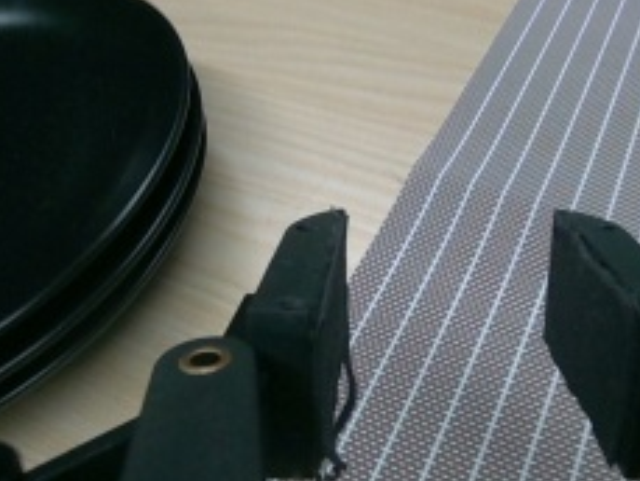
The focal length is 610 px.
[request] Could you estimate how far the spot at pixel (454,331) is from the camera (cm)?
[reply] Close to 19.7 cm.
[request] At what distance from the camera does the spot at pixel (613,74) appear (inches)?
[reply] Its depth is about 10.1 in.
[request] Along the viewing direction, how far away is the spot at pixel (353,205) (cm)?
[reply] It's 23.7 cm away.
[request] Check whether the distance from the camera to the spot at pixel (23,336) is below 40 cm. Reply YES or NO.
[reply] YES.
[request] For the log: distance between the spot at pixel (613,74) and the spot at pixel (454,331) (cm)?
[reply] About 15.0 cm, straight-line.
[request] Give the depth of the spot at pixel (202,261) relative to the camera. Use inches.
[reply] Approximately 9.2 in.
